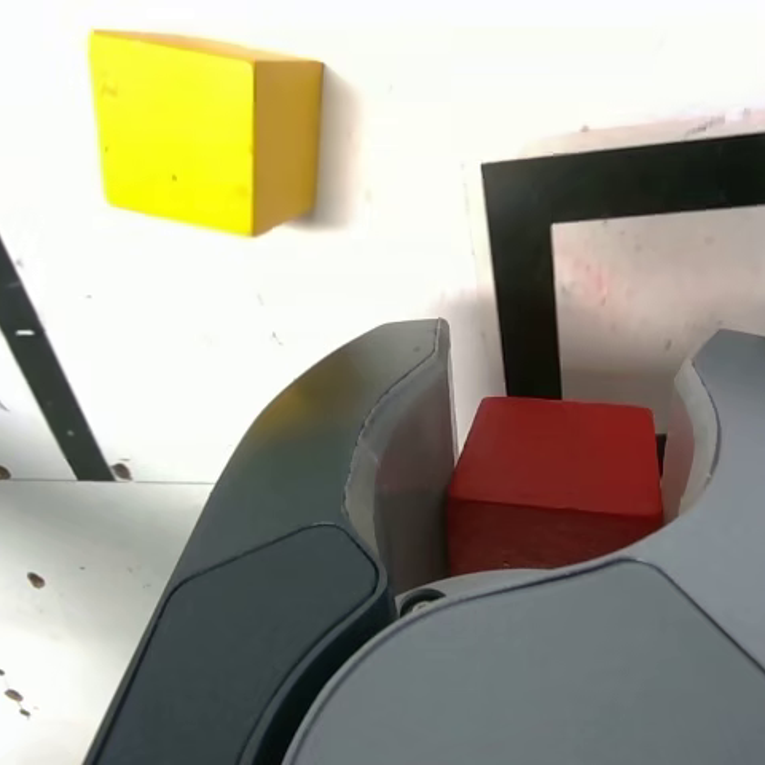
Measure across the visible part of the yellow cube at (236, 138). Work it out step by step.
Actual span: about 5.4 cm
Edge pixels: (97, 119), (318, 150)
Span in the image = sqrt((318 - 97)^2 + (150 - 119)^2) = 223 px
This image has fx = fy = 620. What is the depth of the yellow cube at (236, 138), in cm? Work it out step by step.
Distance from the camera = focal length * actual span / span in the image = 620 * 5.4 / 223 = 15.0 cm
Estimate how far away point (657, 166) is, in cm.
16.2
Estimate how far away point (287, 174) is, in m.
0.162
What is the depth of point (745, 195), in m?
0.161
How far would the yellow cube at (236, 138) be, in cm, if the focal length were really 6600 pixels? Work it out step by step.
Distance from the camera = focal length * actual span / span in the image = 6600 * 5.4 / 223 = 159.8 cm
